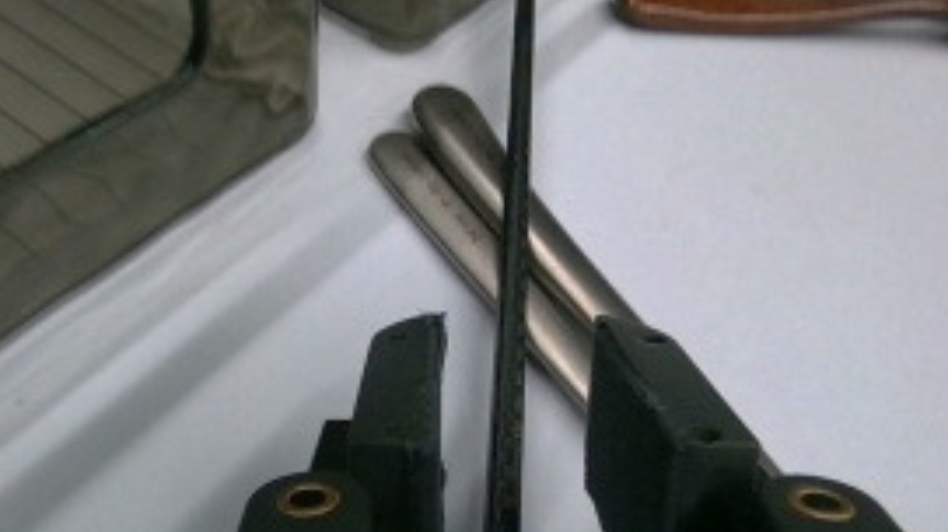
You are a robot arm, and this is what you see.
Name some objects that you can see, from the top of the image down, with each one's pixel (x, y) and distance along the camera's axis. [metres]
metal cutlery handle: [460, 134]; 0.170 m
metal cutlery handle: [404, 166]; 0.166 m

